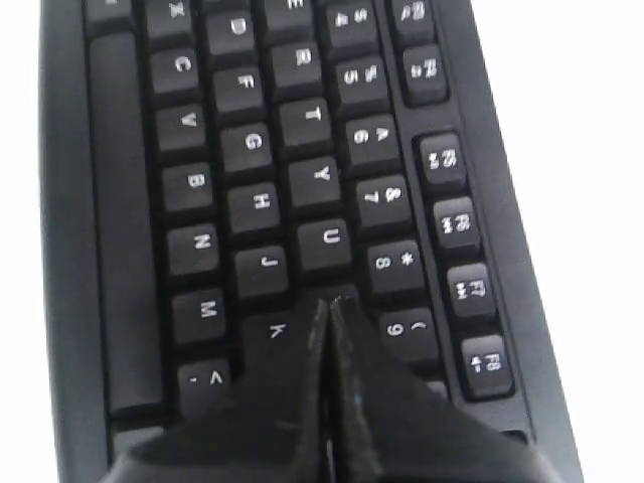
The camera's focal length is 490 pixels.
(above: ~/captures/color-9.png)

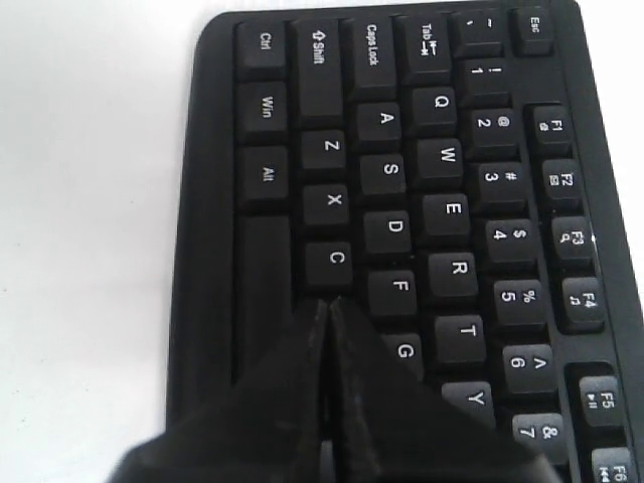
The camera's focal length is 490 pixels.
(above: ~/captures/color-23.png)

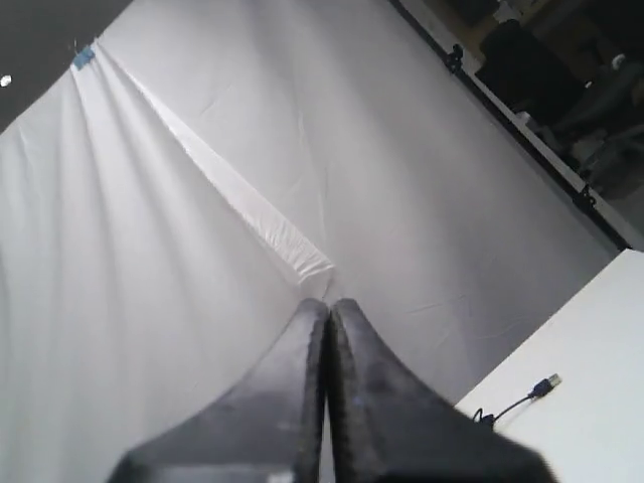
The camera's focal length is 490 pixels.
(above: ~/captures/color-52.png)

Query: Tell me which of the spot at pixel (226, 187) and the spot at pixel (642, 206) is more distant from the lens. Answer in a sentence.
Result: Between the spot at pixel (226, 187) and the spot at pixel (642, 206), the more distant from the lens is the spot at pixel (642, 206).
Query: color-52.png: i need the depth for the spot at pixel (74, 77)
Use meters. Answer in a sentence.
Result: The distance from the camera to the spot at pixel (74, 77) is 1.01 m.
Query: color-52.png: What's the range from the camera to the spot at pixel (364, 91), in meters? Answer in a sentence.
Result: The spot at pixel (364, 91) lies at roughly 1.06 m from the camera.
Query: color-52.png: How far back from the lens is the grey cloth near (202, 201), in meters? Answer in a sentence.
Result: Relative to the camera, the grey cloth near (202, 201) sits at a depth of 1.00 m.
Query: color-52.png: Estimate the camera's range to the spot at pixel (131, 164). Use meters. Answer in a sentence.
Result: The spot at pixel (131, 164) is at a depth of 0.99 m.
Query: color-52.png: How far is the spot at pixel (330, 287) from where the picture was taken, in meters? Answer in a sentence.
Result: Along the camera's viewing axis, the spot at pixel (330, 287) is 1.04 m out.
